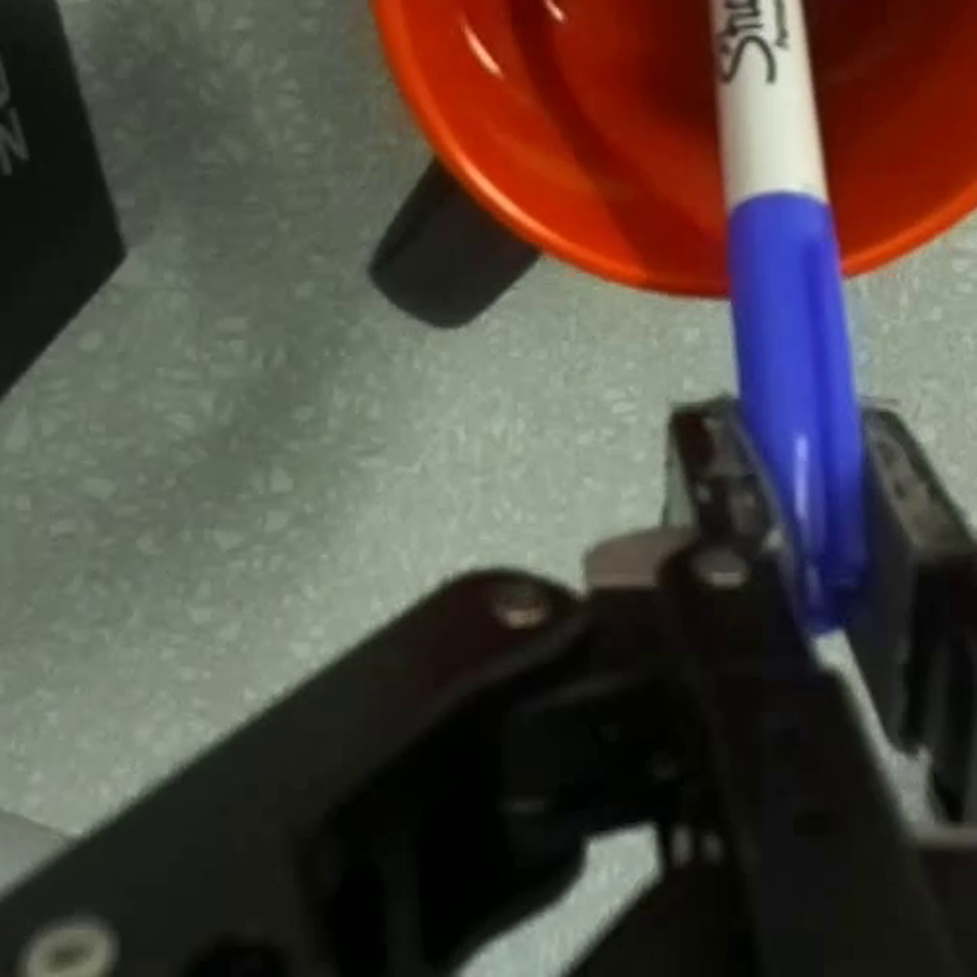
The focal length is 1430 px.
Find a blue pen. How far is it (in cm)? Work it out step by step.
Position in the image: (786, 254)
Opposite edges: (724, 182), (823, 169)
Apparent size = sqrt((823 - 724)**2 + (182 - 169)**2) = 100 px
True size ~ 1.2 cm
Distance from the camera = focal length * true size / apparent size = 1430 * 1.2 / 100 = 17.2 cm
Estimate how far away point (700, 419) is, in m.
0.165
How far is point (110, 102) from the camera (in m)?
0.268
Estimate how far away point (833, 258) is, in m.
0.170
